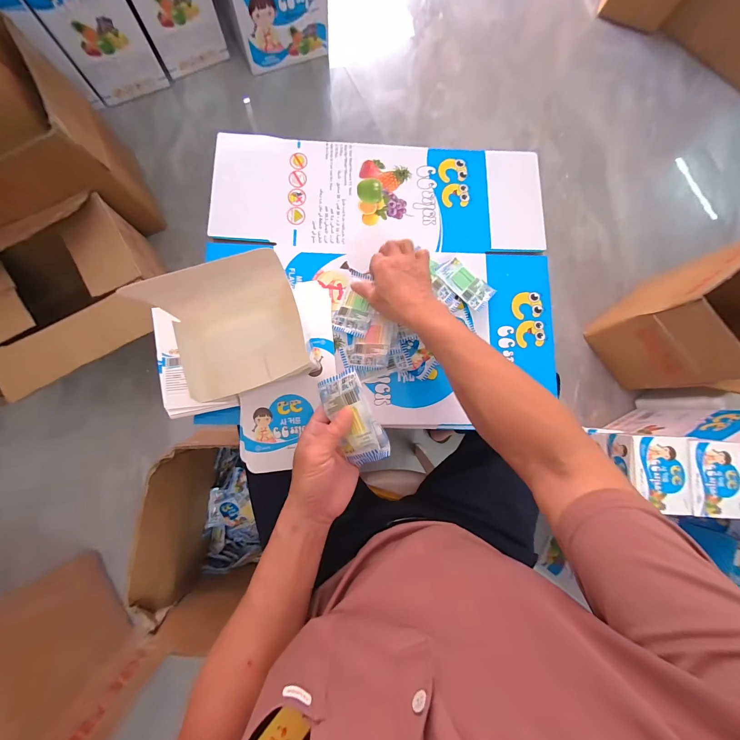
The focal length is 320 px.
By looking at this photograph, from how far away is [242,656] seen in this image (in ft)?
0.976

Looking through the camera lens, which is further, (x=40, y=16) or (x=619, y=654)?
(x=40, y=16)

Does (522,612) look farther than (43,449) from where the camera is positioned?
No

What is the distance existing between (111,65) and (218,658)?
1.484m

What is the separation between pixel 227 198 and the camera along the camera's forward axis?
0.527 m

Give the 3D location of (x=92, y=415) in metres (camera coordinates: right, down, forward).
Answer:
(-0.844, 0.138, 0.962)

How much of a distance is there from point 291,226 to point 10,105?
0.646 m

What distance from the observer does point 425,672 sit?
21.4 centimetres

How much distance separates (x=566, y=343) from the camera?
1087mm

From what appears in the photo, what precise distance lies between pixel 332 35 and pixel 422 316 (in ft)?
4.669

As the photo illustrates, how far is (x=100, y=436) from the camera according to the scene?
38.69 inches

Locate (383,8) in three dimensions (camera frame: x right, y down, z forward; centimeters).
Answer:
(4.9, -132.4, 115.8)

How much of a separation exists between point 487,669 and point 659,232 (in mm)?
1630

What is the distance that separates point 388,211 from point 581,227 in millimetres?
996

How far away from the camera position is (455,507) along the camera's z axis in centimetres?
52.3

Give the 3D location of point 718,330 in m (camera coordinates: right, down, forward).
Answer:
(0.827, -0.094, 0.749)

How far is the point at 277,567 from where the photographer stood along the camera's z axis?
1.079 ft

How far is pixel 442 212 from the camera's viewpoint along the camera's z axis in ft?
1.829

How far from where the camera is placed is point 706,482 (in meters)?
0.598

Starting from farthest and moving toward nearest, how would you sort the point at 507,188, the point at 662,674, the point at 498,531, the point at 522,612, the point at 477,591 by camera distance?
1. the point at 507,188
2. the point at 498,531
3. the point at 477,591
4. the point at 522,612
5. the point at 662,674

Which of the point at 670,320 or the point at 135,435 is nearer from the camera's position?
the point at 670,320

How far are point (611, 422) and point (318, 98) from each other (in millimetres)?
1511

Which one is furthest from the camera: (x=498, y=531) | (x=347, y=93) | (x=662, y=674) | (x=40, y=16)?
(x=347, y=93)
